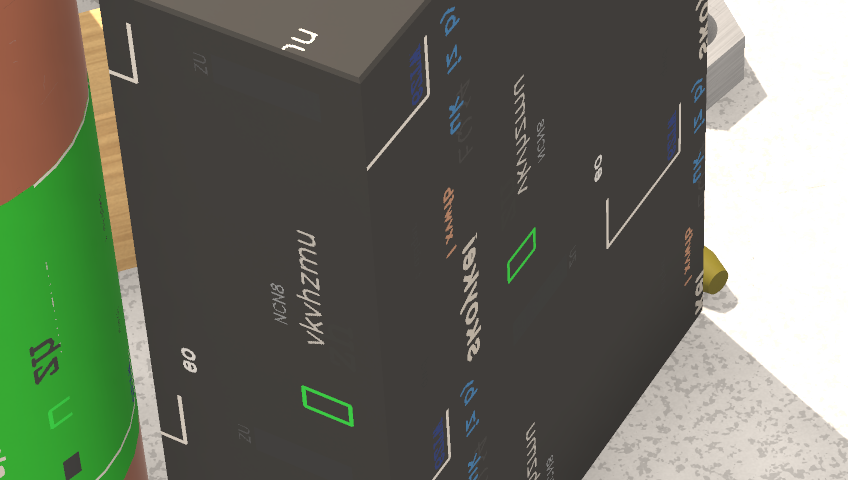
1. Is point x=293, y=54 nearer to the camera than point x=178, y=446, or the other way round? Reply in plain English.
The nearer one is point x=293, y=54.
2. Does the gap between the lens and point x=26, y=293 exceed 0.4 m? Reply YES or NO.
YES
3. Please verify whether the lens is less than 0.5 m from point x=464, y=247. Reply YES or NO.
NO
4. How far does the camera sit from point x=98, y=434 in metres? Reply in plain English.
Depth: 0.866 m.
